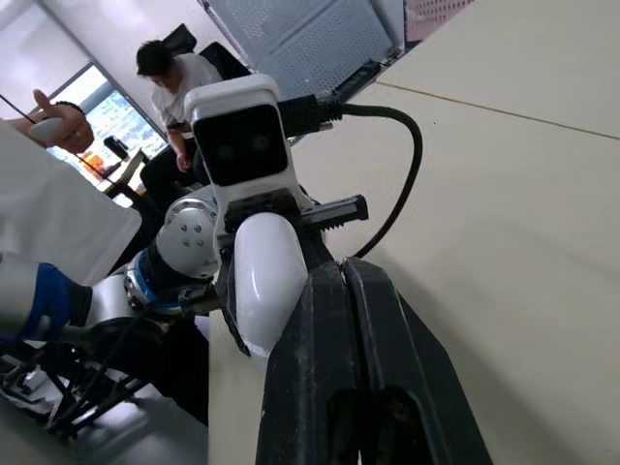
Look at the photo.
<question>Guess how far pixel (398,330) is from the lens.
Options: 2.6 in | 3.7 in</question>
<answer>2.6 in</answer>
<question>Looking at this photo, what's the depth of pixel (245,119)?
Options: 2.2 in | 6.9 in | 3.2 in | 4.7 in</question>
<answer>6.9 in</answer>
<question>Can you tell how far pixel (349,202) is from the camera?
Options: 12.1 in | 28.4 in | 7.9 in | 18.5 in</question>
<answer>7.9 in</answer>
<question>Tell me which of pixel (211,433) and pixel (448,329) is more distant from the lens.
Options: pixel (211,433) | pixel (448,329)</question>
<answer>pixel (211,433)</answer>
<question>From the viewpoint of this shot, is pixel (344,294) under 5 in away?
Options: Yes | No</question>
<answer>Yes</answer>
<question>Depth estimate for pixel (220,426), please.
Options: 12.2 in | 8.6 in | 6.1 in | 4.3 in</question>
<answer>12.2 in</answer>
